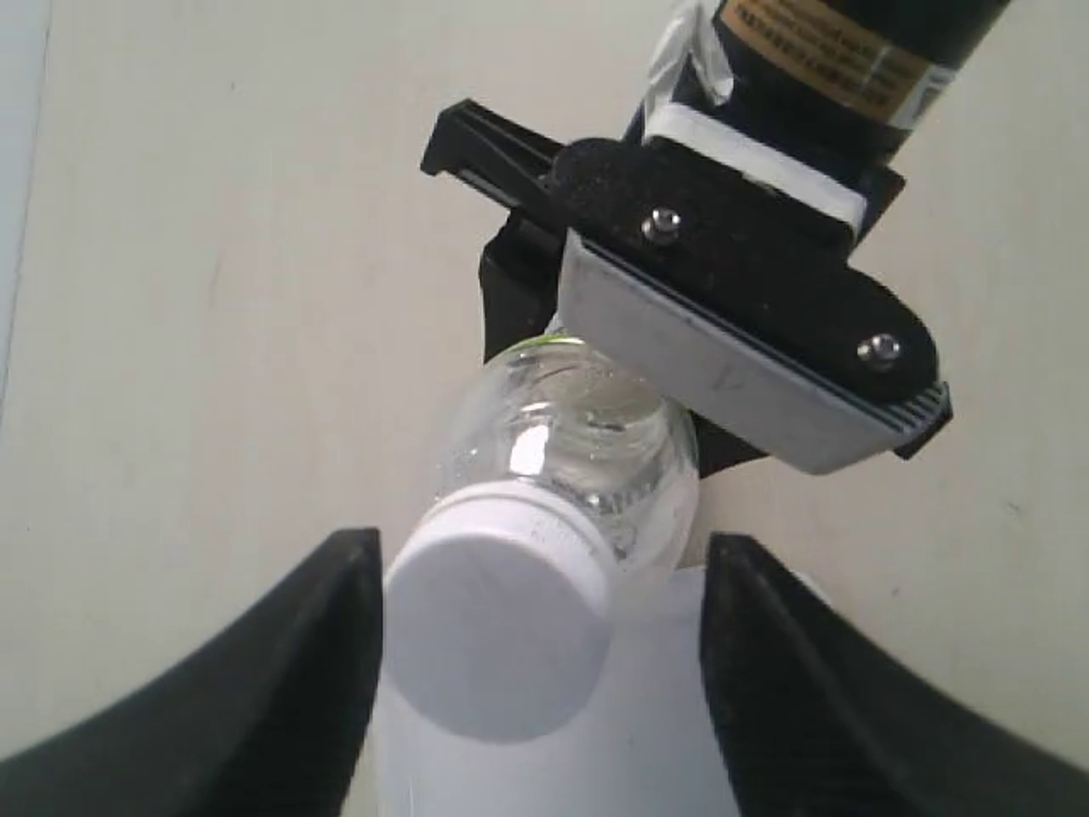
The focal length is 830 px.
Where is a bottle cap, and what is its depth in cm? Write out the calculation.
Pixel: (501, 582)
Edges: (498, 482), (498, 741)
Size in pixels = 741 − 482 = 259 px
True size ≈ 4.4 cm
Distance from the camera = focal length × true size ÷ size in pixels = 830 × 4.4 ÷ 259 = 14.1 cm
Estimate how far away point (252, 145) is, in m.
0.454
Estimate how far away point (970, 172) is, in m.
0.339
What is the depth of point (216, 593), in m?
0.396
